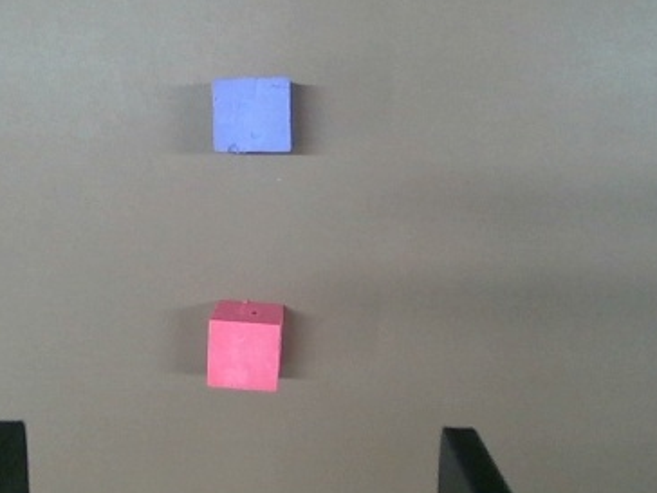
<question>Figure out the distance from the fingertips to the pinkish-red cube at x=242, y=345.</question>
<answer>42.7 centimetres, roughly.</answer>
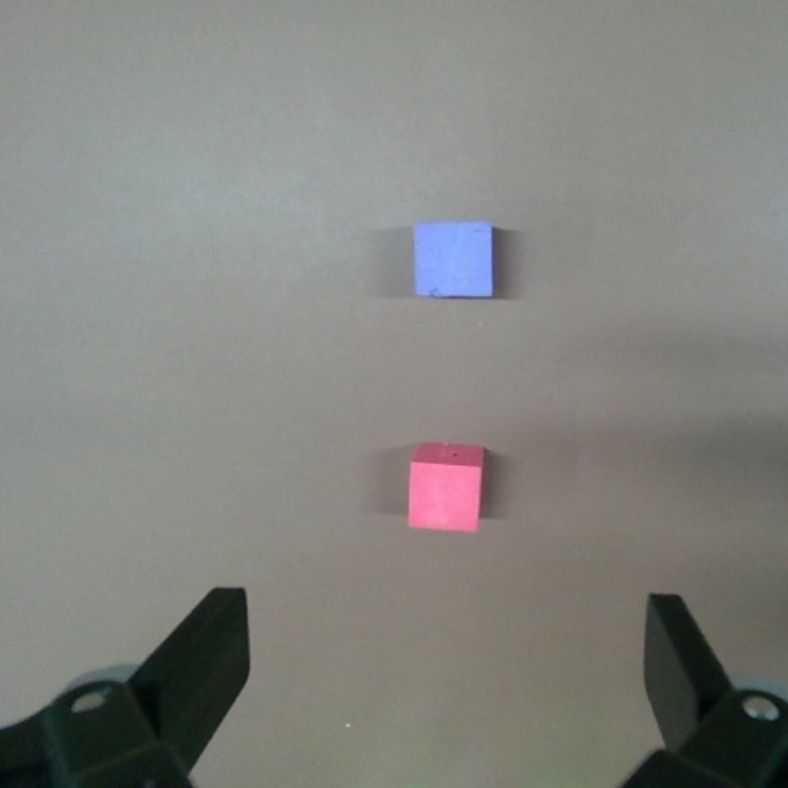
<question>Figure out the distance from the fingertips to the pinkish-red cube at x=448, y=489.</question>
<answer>41.5 centimetres, roughly.</answer>
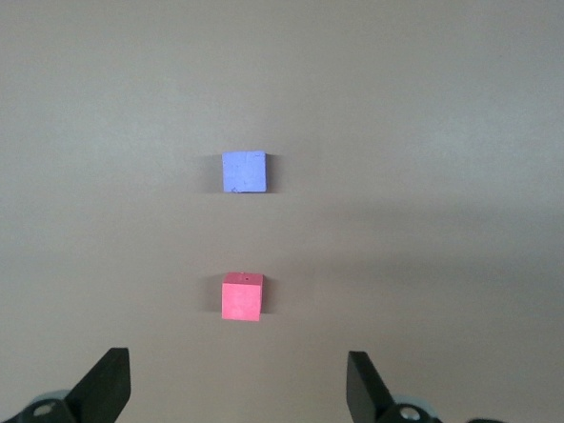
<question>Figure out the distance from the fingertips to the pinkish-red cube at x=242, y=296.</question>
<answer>41.2 centimetres, roughly.</answer>
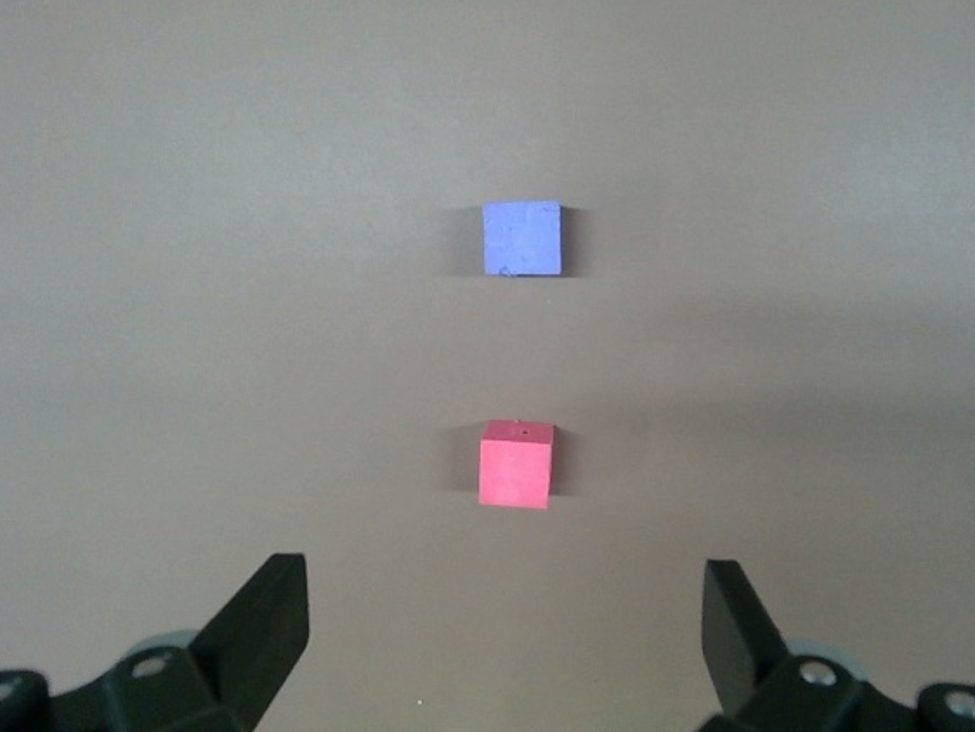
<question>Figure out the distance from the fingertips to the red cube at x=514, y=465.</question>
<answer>41.6 centimetres, roughly.</answer>
